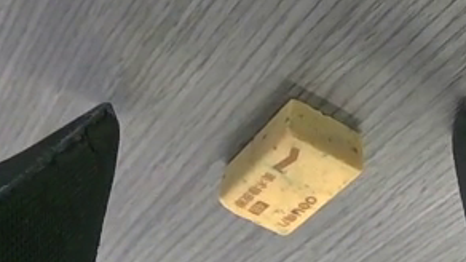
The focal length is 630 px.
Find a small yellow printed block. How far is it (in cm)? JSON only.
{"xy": [302, 158], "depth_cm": 14.4}
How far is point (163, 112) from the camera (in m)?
0.155
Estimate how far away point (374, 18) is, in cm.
13.5
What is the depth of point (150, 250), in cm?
19.2
